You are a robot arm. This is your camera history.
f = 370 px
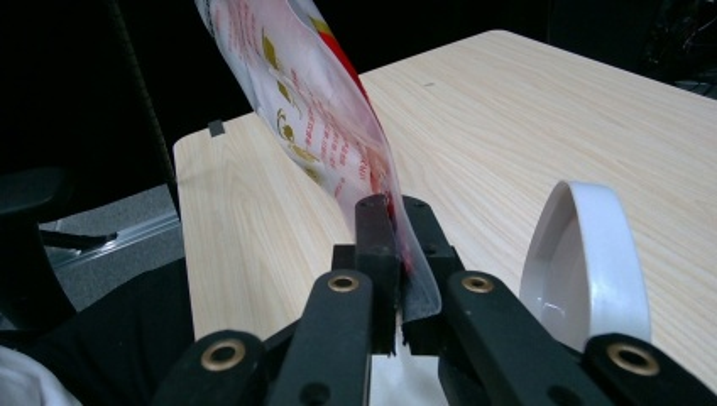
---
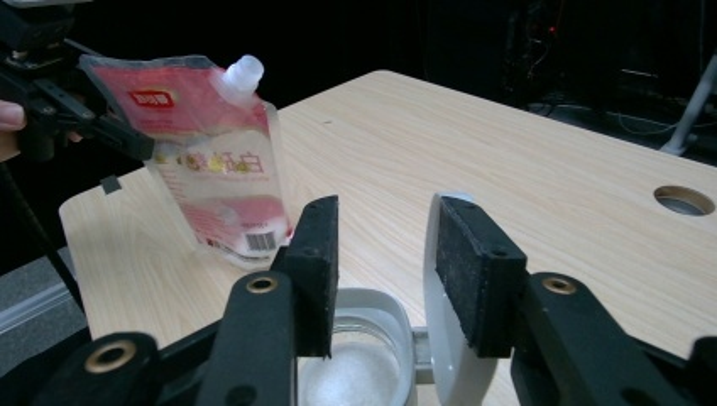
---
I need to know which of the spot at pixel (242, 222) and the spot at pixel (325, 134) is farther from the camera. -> As for the spot at pixel (242, 222) and the spot at pixel (325, 134), the farther away is the spot at pixel (325, 134).
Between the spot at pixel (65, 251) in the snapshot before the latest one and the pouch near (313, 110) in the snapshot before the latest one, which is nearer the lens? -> Looking at the pouch near (313, 110) in the snapshot before the latest one and the spot at pixel (65, 251) in the snapshot before the latest one, what sits nearer the lens is the pouch near (313, 110) in the snapshot before the latest one.
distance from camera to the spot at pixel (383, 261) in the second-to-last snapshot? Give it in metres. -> The camera's distance to the spot at pixel (383, 261) in the second-to-last snapshot comes out to 0.079 m.
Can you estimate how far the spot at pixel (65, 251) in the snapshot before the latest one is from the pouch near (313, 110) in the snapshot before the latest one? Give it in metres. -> distance from the pouch near (313, 110) in the snapshot before the latest one to the spot at pixel (65, 251) in the snapshot before the latest one is roughly 1.557 m
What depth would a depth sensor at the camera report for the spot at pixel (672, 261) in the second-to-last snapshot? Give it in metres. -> The spot at pixel (672, 261) in the second-to-last snapshot lies at roughly 0.279 m from the camera.
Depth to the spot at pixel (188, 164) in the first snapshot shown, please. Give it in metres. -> The range from the camera to the spot at pixel (188, 164) in the first snapshot shown is 0.490 m.
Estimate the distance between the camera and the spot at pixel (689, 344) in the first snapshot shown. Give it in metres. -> By my estimate, the spot at pixel (689, 344) in the first snapshot shown is 0.236 m from the camera.
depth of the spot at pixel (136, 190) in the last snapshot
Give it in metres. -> The camera is separated from the spot at pixel (136, 190) in the last snapshot by 0.496 m.
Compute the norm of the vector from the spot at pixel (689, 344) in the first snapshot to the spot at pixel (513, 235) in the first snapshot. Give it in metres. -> The segment joining the spot at pixel (689, 344) in the first snapshot and the spot at pixel (513, 235) in the first snapshot has a length of 0.130 m.
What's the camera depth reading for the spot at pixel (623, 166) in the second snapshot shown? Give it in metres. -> Relative to the camera, the spot at pixel (623, 166) in the second snapshot shown sits at a depth of 0.428 m.
